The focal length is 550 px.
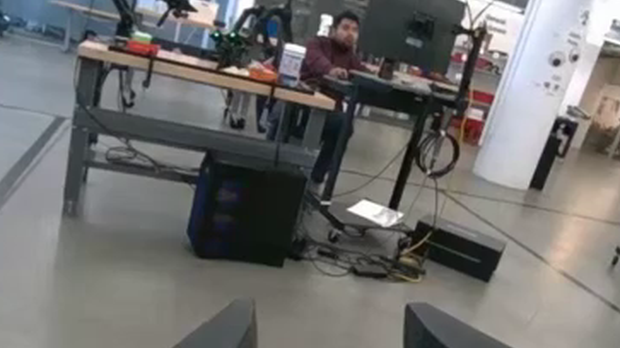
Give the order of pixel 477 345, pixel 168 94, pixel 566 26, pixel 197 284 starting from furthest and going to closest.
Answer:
pixel 566 26, pixel 168 94, pixel 197 284, pixel 477 345

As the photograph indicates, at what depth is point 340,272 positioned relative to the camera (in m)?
2.283

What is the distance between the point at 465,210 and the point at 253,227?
1646 mm

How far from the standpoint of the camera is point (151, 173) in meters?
2.570

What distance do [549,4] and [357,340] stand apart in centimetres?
322.8

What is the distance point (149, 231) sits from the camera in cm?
225.2

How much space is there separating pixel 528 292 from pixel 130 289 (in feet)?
5.722

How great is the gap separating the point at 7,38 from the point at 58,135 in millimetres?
2405

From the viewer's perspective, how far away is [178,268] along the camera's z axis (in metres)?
2.025

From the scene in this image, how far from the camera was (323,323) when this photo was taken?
1885 millimetres

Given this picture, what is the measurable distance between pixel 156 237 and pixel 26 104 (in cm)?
178.4

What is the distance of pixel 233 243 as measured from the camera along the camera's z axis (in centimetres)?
215.7

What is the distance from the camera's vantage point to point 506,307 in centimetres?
232.3

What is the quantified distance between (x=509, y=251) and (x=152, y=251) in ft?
6.104

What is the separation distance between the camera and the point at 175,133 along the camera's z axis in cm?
231.2

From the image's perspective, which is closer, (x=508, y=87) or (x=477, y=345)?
(x=477, y=345)

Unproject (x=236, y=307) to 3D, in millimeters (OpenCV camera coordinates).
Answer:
(-14, 25, 99)

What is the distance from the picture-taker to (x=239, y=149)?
2.425 metres

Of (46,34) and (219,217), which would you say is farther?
(46,34)

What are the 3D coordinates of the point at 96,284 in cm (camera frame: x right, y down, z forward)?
(-72.0, 37.0, 179.9)

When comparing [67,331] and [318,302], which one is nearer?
[67,331]

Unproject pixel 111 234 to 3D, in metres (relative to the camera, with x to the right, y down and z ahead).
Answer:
(-0.788, 0.241, 2.144)

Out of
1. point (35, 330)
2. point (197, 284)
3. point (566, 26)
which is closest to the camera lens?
point (35, 330)
